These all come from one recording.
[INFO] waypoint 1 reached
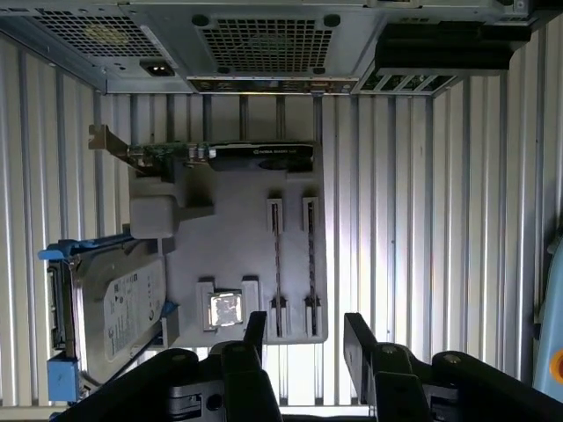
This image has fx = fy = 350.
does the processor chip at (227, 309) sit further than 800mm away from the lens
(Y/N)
N.
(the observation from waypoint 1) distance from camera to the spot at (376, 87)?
Looks like 338mm.
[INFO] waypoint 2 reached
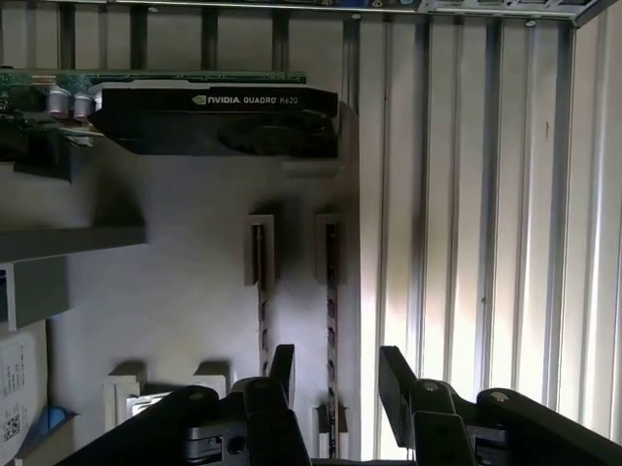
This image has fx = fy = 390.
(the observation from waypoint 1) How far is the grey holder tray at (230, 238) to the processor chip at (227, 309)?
Roughly 75mm in a straight line.
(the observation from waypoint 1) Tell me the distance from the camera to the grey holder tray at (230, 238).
Somewhere near 368mm.
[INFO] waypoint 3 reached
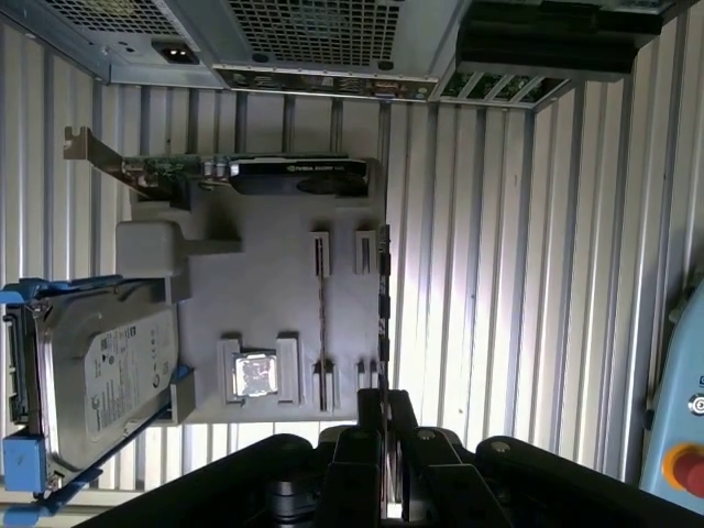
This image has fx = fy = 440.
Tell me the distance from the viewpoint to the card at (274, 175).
Close to 276mm.
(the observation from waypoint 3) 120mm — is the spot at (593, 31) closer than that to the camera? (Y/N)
N.
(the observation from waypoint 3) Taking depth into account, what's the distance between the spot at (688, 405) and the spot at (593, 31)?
It comes to 297mm.
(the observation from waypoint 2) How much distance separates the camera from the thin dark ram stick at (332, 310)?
Its depth is about 204mm.
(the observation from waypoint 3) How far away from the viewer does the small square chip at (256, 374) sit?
Depth: 352mm.
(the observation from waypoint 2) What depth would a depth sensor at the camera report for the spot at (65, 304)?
Depth: 206mm.
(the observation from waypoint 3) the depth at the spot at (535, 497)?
That's 98mm.
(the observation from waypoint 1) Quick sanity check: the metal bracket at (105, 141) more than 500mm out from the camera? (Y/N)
N.
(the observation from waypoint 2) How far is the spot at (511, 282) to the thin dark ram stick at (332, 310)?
Estimated: 104mm.
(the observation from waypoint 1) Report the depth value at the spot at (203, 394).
I'd say 100mm.
